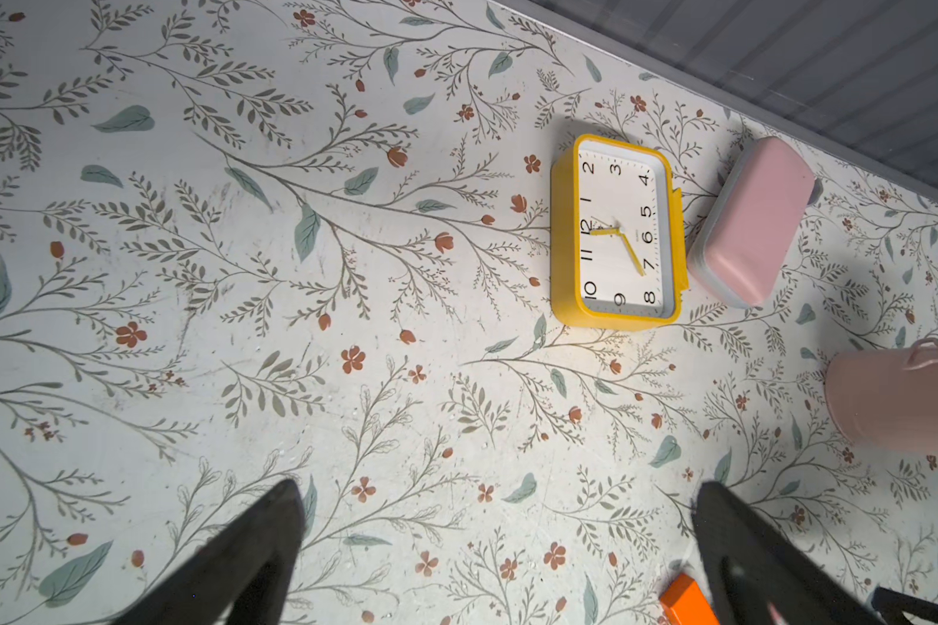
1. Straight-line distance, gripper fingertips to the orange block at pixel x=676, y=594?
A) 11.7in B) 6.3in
A
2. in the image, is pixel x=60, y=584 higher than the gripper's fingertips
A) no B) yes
A
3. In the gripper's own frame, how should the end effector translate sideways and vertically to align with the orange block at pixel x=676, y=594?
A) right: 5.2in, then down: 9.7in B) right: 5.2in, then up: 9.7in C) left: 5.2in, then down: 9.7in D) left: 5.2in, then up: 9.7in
A
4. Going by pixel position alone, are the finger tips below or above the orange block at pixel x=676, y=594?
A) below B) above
B
